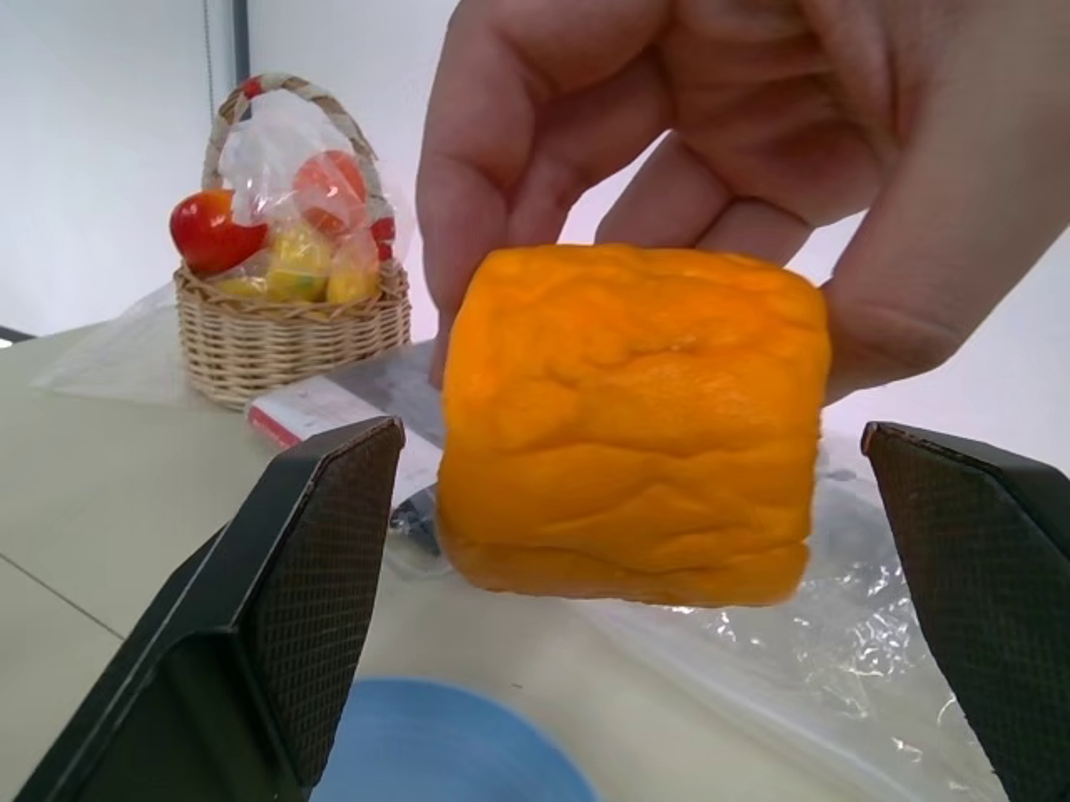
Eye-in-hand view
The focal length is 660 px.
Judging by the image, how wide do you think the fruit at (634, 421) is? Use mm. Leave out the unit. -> 54
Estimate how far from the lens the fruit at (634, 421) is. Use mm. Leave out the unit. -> 91
